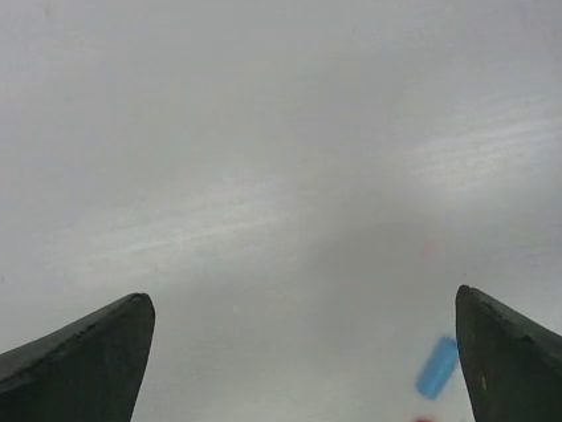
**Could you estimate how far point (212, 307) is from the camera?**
About 0.282 m from the camera.

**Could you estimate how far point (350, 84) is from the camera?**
About 0.266 m from the camera.

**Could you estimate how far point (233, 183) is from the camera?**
About 0.279 m from the camera.

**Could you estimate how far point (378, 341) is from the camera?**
About 0.263 m from the camera.

